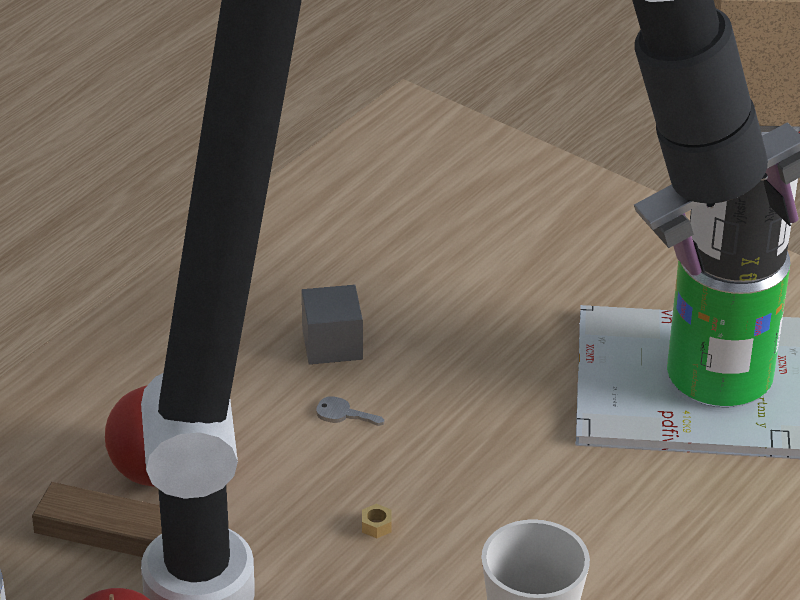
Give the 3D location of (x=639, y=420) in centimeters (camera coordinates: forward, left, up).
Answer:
(163.3, -16.3, -8.2)

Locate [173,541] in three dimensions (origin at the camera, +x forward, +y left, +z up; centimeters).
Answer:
(146.1, 13.8, -14.8)

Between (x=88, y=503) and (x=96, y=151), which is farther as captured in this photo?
(x=96, y=151)

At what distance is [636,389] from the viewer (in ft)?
5.44

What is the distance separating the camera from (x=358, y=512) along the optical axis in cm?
157.6

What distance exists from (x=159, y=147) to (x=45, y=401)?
177.5 centimetres

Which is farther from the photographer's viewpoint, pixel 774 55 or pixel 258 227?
pixel 774 55

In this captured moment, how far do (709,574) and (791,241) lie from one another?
176.8 centimetres

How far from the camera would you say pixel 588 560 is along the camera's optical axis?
143.6 centimetres

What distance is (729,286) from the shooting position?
1.57 meters

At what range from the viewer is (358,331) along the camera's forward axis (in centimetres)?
167.4

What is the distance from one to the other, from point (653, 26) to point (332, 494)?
1.519ft

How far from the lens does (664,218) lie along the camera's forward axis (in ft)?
4.40

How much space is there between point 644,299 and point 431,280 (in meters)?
0.16

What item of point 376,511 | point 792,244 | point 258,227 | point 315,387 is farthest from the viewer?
point 792,244

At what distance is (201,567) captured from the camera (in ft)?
4.83

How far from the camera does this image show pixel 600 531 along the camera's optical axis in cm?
156.5
